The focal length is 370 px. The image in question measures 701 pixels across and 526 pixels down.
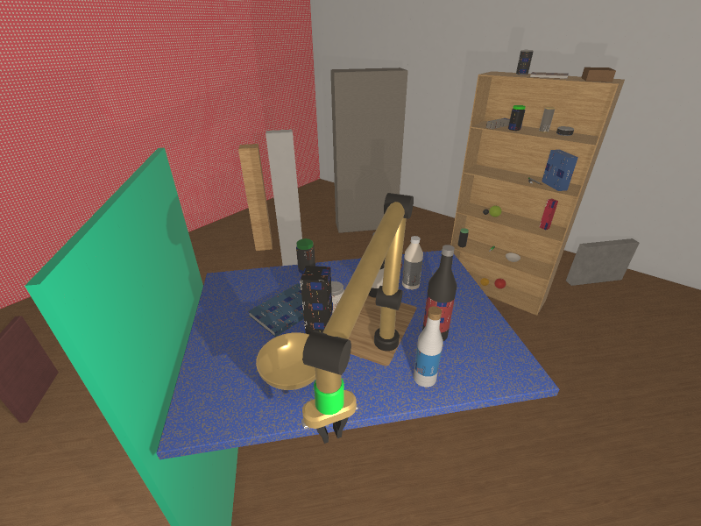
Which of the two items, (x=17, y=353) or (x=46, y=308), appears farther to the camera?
(x=17, y=353)

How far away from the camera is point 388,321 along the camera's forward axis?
1.00 m

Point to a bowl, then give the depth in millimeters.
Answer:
[285,362], 1014 millimeters

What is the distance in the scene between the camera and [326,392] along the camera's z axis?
59.3 cm

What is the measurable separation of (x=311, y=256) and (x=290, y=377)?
49.3cm

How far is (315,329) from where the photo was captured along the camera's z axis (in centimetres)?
108.7

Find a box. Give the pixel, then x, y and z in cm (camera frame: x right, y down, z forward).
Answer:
(316, 297), at (-9.4, 9.6, 102.1)

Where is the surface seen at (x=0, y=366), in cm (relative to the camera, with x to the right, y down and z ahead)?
(-167.6, 49.7, 175.8)

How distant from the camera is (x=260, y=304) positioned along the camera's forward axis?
1203 mm

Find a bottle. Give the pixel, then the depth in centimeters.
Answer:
[428,350], 87.6 centimeters

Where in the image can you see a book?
[279, 311]

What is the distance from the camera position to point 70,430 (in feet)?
6.08

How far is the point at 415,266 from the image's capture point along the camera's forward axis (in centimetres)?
124.4

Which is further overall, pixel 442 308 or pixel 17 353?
pixel 17 353

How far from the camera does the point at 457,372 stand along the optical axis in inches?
38.85

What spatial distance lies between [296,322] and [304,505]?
932 millimetres

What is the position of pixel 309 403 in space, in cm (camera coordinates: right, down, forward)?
(-7.1, 24.4, 63.9)

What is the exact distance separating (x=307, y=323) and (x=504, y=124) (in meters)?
1.91

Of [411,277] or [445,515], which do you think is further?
[445,515]

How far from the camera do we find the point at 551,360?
2.21 metres

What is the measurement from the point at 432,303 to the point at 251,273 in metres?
0.71
